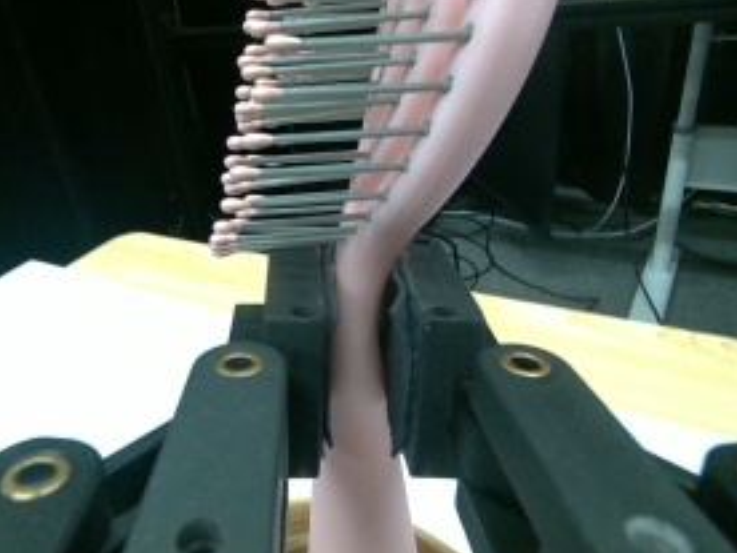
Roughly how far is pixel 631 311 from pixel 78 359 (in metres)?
1.41

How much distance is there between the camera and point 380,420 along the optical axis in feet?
0.31

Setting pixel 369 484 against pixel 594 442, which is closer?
pixel 594 442

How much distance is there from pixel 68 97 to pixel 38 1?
0.18 meters

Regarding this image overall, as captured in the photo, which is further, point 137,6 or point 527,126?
point 527,126

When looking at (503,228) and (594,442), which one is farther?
(503,228)

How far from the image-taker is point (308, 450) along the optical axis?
3.23 inches

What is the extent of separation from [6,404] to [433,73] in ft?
1.03

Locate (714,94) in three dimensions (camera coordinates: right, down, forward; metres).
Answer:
(0.748, -0.398, 1.338)

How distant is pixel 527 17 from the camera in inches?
2.82

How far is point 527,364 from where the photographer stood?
7.6 centimetres

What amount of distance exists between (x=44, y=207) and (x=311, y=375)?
4.119 ft

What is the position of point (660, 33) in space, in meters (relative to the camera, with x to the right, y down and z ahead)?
(0.610, -0.513, 1.276)

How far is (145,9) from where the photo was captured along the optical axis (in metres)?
1.11

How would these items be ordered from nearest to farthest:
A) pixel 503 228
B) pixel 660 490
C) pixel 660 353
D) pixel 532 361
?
pixel 660 490
pixel 532 361
pixel 660 353
pixel 503 228

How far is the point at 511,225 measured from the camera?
1.90 m

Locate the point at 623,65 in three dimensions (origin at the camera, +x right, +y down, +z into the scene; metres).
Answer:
(0.562, -0.471, 1.344)

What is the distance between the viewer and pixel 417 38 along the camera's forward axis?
77 mm

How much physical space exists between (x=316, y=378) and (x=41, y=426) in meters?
0.26

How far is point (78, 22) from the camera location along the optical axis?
3.610 ft

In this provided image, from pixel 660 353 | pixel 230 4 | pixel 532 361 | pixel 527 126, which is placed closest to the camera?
pixel 532 361

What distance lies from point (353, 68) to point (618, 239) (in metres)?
1.80

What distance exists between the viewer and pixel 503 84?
0.08m
